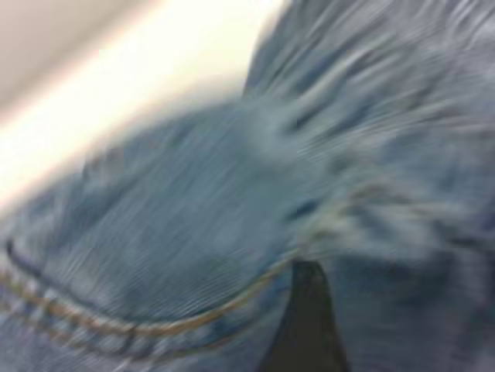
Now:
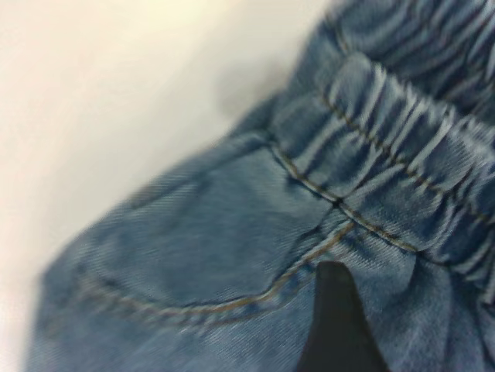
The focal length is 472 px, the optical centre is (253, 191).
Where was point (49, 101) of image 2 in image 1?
out of view
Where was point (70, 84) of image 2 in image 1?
out of view
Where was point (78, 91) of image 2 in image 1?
out of view
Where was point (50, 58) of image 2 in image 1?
out of view
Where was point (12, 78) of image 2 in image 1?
out of view
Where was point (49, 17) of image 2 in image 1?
out of view
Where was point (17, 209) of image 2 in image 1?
out of view
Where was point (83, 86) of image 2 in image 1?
out of view
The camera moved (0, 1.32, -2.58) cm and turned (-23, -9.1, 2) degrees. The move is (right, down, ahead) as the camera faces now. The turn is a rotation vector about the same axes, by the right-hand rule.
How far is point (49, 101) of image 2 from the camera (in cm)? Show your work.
Match in image 1: out of view, so can't triangulate
Estimated depth ≈ 23.6 cm
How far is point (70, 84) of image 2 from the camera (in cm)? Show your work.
Match in image 1: out of view, so can't triangulate
Estimated depth ≈ 23.5 cm
